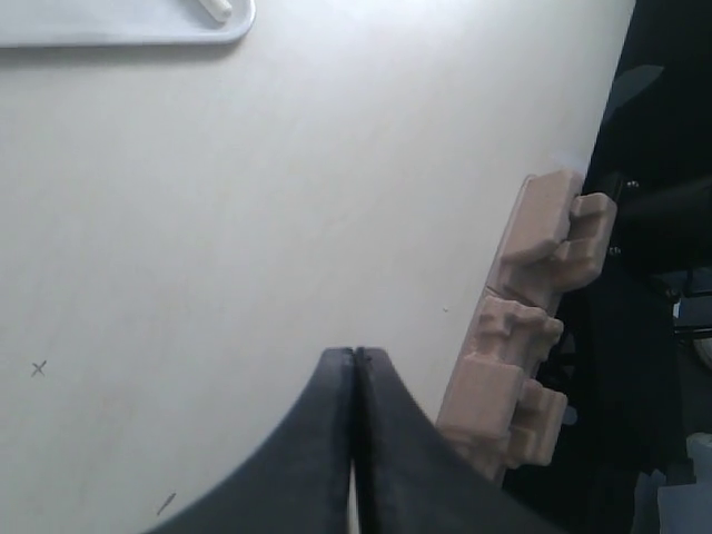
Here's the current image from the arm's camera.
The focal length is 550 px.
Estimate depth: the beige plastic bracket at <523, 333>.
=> 16.0 in
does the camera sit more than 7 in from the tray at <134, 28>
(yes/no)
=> Yes
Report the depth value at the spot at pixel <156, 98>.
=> 14.3 in
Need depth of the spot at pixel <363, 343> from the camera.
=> 15.1 in
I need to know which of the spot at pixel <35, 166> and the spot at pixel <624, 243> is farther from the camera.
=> The spot at pixel <624, 243>
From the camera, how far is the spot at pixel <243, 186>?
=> 14.8 in
